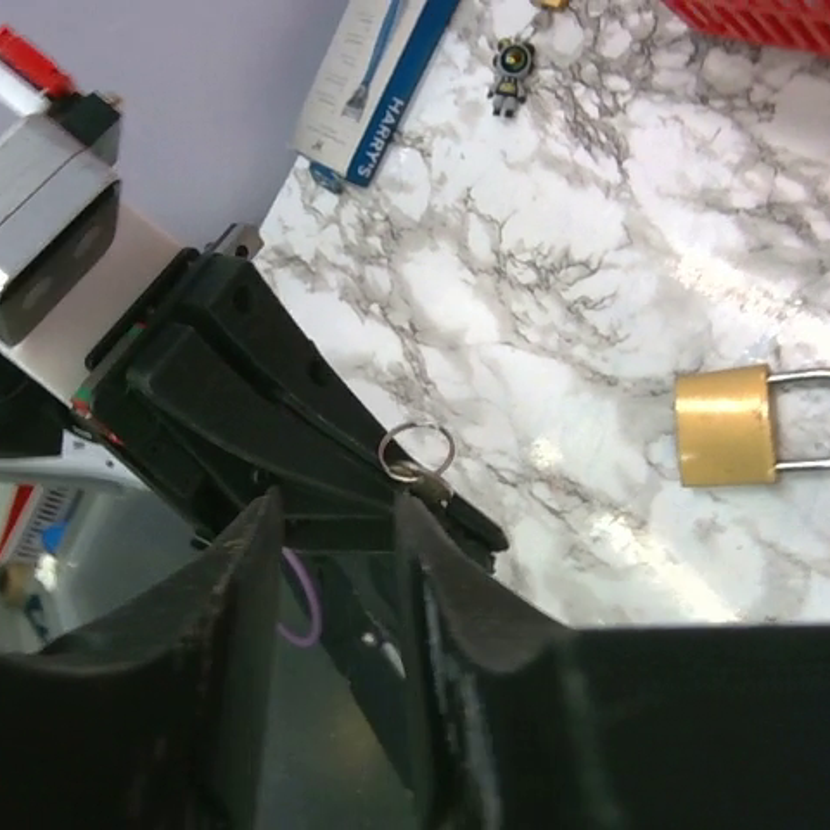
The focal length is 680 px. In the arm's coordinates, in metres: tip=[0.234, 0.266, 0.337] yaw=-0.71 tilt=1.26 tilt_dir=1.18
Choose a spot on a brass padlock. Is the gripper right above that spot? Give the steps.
Brass padlock: pixel (725, 410)
Going straight down, the gripper lands at: (756, 556)
Gap right in the image ≈ 0.000 m
Gap up in the image ≈ 0.081 m
Image right, in the arm's axes = (cos(yaw), sin(yaw)) = (cos(-0.71), sin(-0.71)) = (0.758, -0.652)
Image up, in the arm's axes = (-sin(yaw), cos(yaw)) = (0.652, 0.758)
Move = gap right · image right + gap up · image up = 0.000 · (0.758, -0.652) + 0.081 · (0.652, 0.758) = (0.053, 0.061) m
New position = tip + move = (0.234, 0.266) + (0.053, 0.061) = (0.287, 0.327) m
Length of the move = √(0.053² + 0.061²) = 0.081 m
Lined up (within 0.02 m)? 0.081 ≥ 0.02, so no
